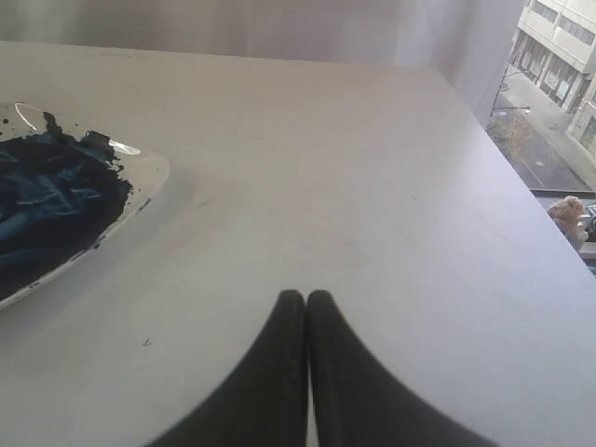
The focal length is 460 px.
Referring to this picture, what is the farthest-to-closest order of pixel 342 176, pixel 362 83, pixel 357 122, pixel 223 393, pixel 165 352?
pixel 362 83 → pixel 357 122 → pixel 342 176 → pixel 165 352 → pixel 223 393

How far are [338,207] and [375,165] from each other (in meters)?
0.086

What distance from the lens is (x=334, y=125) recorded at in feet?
1.743

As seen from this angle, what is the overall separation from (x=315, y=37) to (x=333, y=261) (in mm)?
489

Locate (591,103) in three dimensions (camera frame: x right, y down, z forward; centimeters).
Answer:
(149.8, -47.2, 233.8)

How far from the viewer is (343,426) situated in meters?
0.063

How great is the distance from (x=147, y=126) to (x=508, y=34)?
1.877 ft

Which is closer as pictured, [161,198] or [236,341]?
[236,341]

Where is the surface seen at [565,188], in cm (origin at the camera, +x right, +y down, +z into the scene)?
(96.9, -3.2, 165.7)

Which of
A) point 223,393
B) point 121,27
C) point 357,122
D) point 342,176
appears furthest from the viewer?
point 121,27

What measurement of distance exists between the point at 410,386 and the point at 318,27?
1.945 feet

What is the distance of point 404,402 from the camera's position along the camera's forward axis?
69mm

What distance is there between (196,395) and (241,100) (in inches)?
15.28

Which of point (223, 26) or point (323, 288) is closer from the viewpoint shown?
point (323, 288)

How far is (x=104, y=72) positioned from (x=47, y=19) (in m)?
0.214

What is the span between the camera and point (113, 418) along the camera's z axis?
244 millimetres

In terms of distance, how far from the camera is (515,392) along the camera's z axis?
0.902ft

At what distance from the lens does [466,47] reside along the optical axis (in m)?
0.740

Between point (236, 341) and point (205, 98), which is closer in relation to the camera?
point (236, 341)

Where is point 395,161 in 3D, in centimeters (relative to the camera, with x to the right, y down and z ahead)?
(10.5, -3.7, 47.6)

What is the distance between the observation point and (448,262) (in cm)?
36.0

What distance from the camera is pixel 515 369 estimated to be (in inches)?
11.31

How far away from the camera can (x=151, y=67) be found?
0.632 meters
